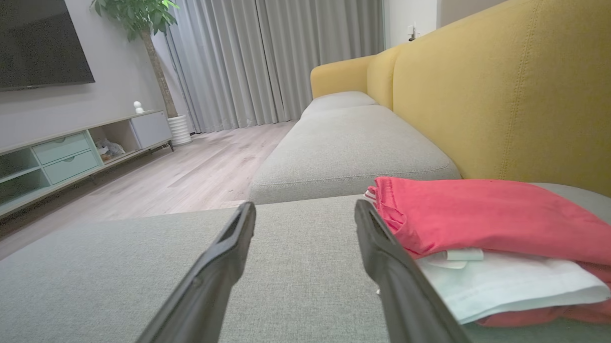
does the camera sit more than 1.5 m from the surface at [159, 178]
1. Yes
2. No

1.

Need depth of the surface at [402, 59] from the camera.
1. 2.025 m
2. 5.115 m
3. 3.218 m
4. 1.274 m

4.

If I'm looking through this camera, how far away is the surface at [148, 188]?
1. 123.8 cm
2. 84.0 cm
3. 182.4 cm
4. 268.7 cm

3.

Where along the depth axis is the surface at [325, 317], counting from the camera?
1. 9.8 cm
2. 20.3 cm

2.

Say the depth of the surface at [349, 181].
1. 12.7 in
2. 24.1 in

2.

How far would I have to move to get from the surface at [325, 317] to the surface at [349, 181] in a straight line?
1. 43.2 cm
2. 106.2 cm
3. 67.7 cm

1.

